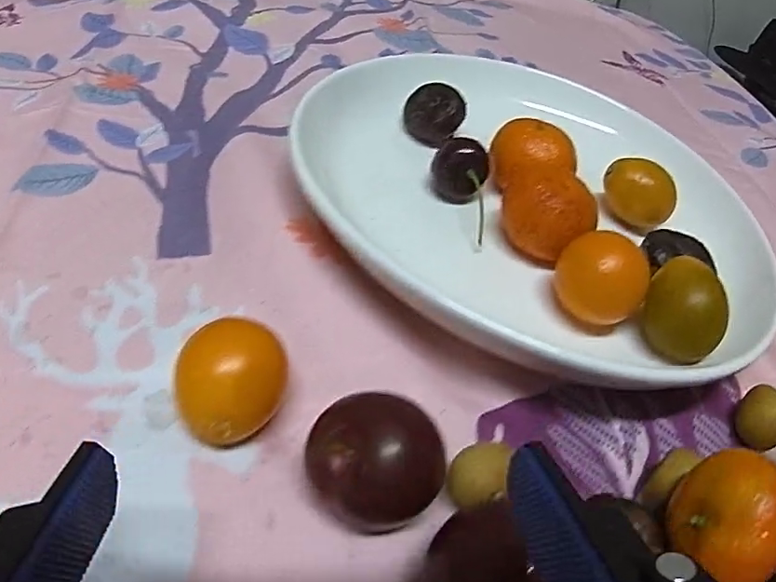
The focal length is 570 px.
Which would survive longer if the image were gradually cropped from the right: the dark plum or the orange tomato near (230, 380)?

the orange tomato

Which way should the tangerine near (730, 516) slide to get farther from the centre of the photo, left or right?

right

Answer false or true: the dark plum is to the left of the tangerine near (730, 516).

true

